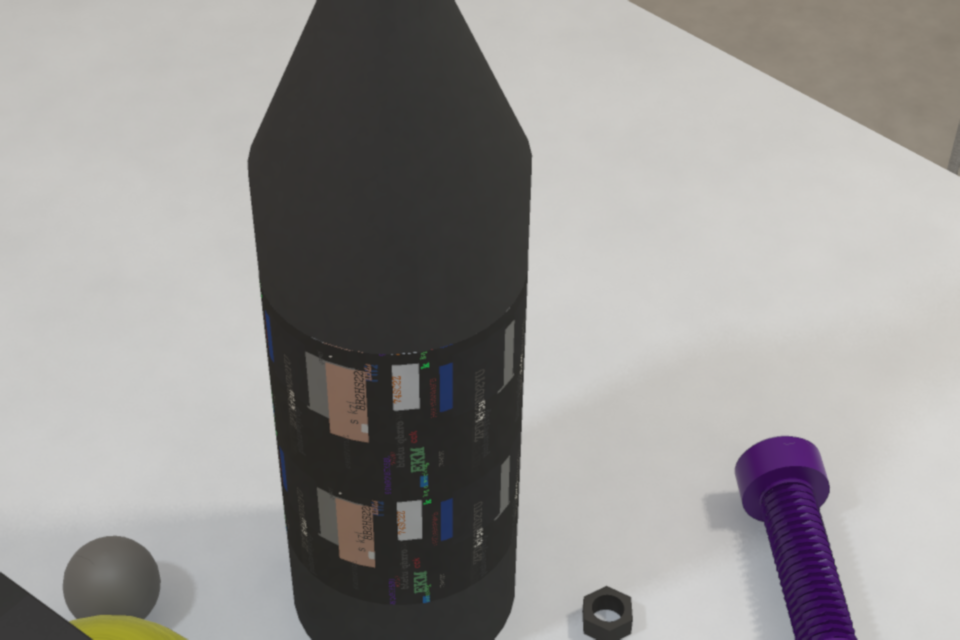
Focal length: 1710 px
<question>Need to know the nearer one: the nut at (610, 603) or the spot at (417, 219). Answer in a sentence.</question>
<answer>Of the nut at (610, 603) and the spot at (417, 219), the shallower in depth is the spot at (417, 219).</answer>
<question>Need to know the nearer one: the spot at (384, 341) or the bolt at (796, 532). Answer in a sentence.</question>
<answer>Of the spot at (384, 341) and the bolt at (796, 532), the shallower in depth is the spot at (384, 341).</answer>
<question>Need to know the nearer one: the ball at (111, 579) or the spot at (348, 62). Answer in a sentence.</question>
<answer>Of the ball at (111, 579) and the spot at (348, 62), the shallower in depth is the spot at (348, 62).</answer>
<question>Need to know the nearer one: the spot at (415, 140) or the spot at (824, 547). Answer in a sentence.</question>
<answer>Of the spot at (415, 140) and the spot at (824, 547), the shallower in depth is the spot at (415, 140).</answer>
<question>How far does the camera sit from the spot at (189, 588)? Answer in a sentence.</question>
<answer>In this image, the depth of the spot at (189, 588) is roughly 58.3 cm.</answer>
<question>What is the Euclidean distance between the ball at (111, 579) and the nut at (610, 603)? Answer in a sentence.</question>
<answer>Taking depth into account, the ball at (111, 579) and the nut at (610, 603) are 16.5 cm apart.</answer>
